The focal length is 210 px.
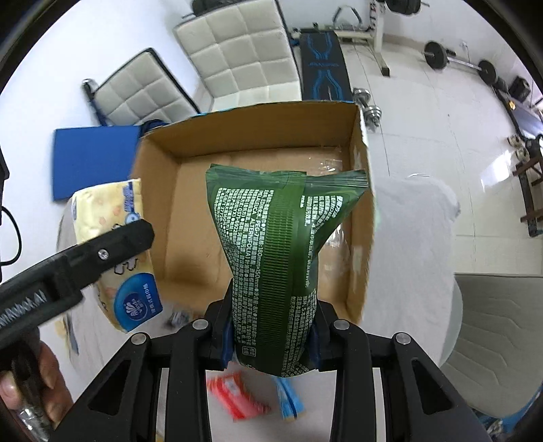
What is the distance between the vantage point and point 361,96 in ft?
3.21

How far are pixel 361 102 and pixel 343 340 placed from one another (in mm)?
1341

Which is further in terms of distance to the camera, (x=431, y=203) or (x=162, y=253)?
(x=162, y=253)

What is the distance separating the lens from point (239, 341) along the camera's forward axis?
0.08 m

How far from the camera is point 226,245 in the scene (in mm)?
79

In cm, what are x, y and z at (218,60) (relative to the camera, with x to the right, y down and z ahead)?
(-20.5, -66.4, 59.7)

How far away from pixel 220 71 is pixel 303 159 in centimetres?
68.6

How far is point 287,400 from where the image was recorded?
0.835 feet

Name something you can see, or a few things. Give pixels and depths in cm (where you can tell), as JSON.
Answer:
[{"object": "tissue pack", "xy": [136, 300]}, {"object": "blue mat", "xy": [92, 156]}, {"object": "green wipes pack", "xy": [275, 258], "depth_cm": 7.7}]

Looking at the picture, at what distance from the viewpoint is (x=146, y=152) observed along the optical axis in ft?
0.98

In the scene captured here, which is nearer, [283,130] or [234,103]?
[283,130]

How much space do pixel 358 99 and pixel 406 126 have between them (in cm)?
34.4

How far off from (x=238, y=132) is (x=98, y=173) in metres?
0.73

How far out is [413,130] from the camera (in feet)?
3.13

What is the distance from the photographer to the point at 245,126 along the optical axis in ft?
0.88

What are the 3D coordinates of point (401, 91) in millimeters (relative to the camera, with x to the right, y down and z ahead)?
(912, -967, 1000)

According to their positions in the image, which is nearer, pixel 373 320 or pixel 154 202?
pixel 373 320

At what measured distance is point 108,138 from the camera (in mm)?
615
